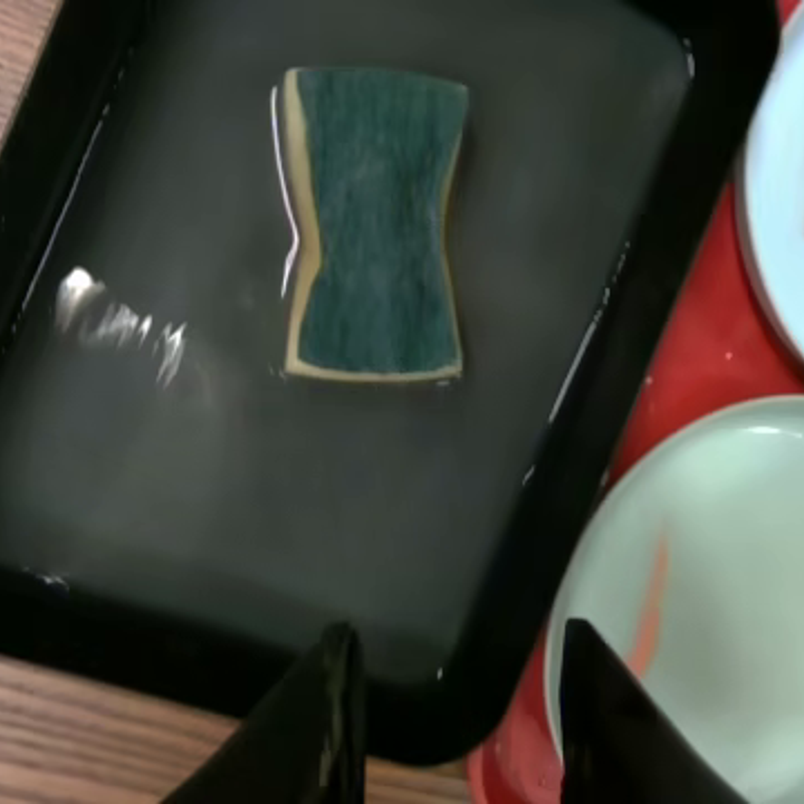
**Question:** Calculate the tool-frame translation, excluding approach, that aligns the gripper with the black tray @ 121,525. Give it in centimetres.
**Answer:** 10.9 left, 6.4 down

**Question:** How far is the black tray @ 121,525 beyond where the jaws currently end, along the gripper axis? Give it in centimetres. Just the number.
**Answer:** 11.8

